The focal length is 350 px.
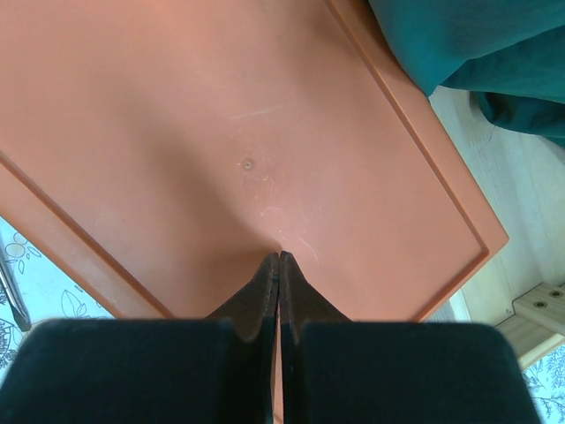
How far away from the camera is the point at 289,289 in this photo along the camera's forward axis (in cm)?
10.2

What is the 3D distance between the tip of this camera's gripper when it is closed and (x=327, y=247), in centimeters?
2.4

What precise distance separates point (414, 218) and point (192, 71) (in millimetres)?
118

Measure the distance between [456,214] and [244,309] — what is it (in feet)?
0.419

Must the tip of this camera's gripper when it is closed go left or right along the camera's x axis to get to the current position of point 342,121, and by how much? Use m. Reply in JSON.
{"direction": "right", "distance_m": 0.027}

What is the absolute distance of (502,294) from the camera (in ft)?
1.209

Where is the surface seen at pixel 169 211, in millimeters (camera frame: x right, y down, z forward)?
(-46, -2, 139)

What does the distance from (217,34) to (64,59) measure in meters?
0.056

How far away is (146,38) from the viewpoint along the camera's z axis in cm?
12.7

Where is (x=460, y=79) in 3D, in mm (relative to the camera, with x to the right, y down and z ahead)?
(100, -77, 193)

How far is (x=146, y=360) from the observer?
3.3 centimetres

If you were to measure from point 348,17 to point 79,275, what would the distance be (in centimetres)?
14.7

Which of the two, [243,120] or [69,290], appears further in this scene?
[69,290]

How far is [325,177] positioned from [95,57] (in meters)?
0.100

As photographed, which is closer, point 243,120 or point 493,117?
point 243,120

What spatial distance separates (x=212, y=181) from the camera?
0.464ft

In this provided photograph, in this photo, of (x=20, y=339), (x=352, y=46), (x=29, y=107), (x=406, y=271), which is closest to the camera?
(x=29, y=107)

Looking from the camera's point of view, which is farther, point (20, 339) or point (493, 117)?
point (493, 117)

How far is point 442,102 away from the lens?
0.317 metres

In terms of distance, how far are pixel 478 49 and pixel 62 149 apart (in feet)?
0.489

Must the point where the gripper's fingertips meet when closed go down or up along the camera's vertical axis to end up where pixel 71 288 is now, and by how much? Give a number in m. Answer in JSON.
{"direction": "down", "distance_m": 0.038}

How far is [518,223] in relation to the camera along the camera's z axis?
35.9cm

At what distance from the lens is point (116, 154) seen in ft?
0.429

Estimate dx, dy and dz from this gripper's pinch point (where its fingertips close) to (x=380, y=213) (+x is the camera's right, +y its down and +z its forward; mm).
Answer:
(47, -20, 12)

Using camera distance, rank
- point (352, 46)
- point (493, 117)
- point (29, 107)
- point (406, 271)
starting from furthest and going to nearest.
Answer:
1. point (493, 117)
2. point (406, 271)
3. point (352, 46)
4. point (29, 107)

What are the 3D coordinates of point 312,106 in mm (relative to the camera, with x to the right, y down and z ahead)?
(13, -46, 146)

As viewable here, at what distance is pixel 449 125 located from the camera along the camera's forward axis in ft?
1.058
